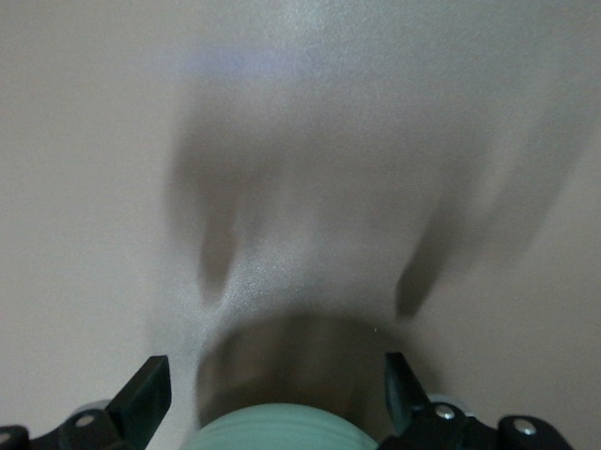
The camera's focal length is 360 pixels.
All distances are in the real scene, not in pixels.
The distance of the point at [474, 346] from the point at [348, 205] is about 93mm.
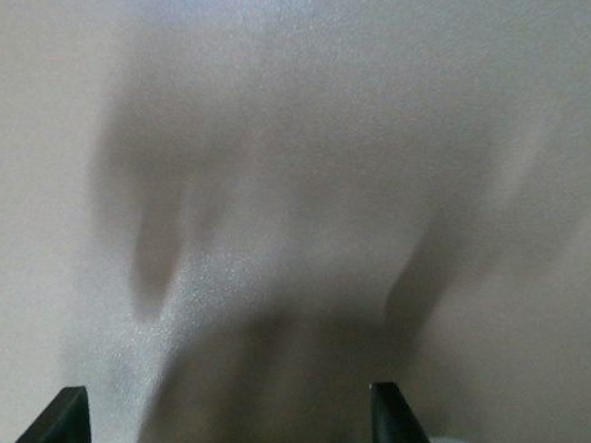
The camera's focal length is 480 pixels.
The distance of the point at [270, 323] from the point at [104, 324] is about 63mm.
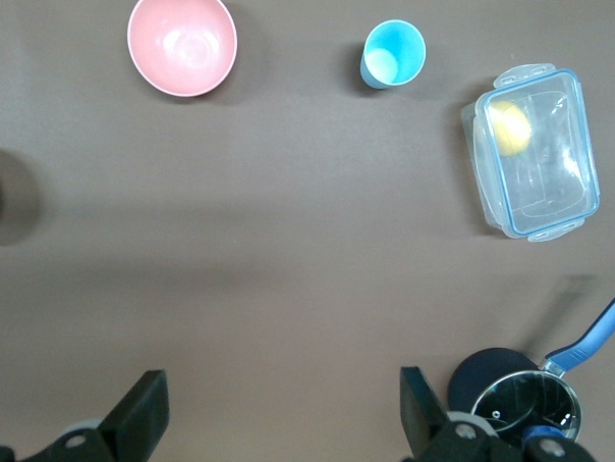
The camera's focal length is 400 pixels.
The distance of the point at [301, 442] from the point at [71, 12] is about 725mm.
